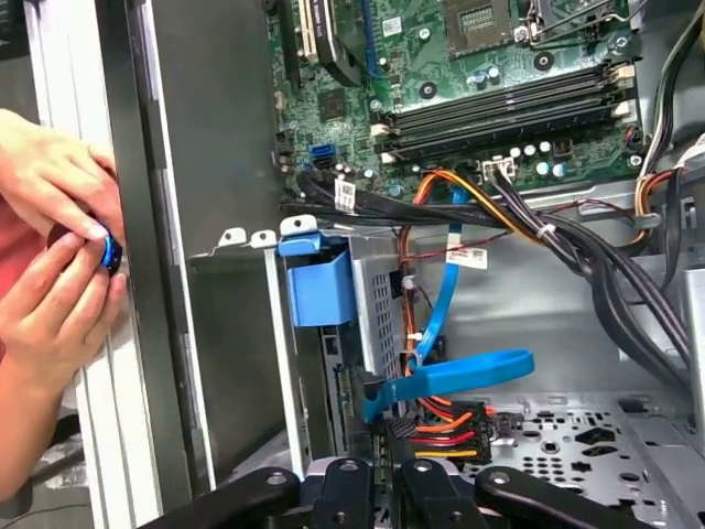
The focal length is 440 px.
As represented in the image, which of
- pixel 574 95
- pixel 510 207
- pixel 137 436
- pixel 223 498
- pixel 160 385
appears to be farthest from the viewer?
pixel 137 436

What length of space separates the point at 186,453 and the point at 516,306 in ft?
0.759

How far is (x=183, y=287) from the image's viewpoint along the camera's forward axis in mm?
201

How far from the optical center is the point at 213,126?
10.01 inches

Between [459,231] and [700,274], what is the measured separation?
0.447 ft

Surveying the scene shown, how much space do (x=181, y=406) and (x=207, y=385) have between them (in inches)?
1.02

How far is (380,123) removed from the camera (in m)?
0.303

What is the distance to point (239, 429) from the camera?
0.802 feet

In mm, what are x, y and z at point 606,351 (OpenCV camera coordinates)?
(173, 55, 292)

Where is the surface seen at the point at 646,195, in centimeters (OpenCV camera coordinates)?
(17.0, -4.2, 24.9)

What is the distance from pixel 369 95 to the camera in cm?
32.2

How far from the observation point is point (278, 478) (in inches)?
4.22

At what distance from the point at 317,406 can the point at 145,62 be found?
178 mm

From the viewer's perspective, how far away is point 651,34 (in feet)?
0.877

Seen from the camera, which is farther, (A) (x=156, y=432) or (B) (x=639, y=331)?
(A) (x=156, y=432)

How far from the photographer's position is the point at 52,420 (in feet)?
1.591

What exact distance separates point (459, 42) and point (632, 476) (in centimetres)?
27.6

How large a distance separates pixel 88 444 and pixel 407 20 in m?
0.516

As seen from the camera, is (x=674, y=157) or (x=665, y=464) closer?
(x=665, y=464)

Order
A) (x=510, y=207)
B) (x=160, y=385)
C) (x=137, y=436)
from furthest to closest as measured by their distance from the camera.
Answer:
(x=137, y=436), (x=510, y=207), (x=160, y=385)

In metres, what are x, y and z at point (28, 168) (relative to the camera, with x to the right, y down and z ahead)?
(-0.284, -0.089, 0.382)

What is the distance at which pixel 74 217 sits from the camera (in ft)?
1.194
